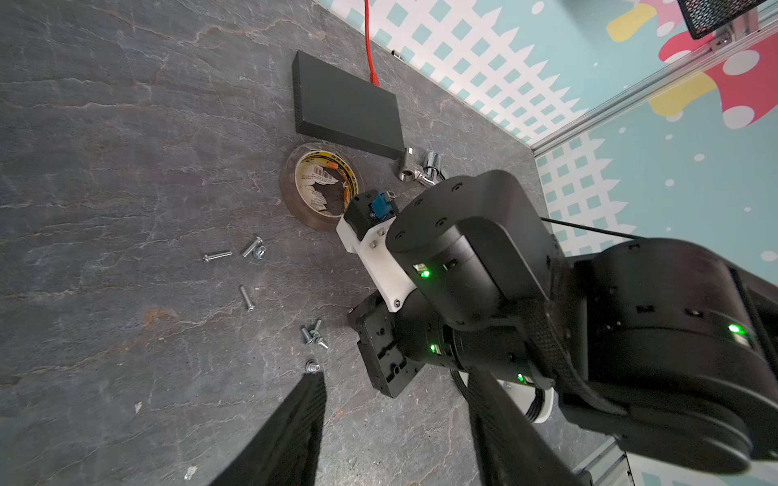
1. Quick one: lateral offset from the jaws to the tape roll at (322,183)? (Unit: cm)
Approximately 8.2 cm left.
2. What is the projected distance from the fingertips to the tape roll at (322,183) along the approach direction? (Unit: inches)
It's 9.8 in.
